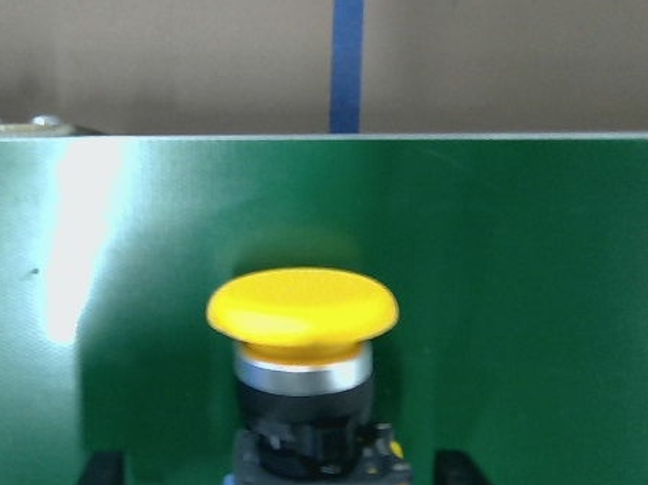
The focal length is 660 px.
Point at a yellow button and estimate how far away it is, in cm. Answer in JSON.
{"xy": [299, 314], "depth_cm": 13.5}
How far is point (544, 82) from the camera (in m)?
0.219
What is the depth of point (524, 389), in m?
0.161
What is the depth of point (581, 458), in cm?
16.3
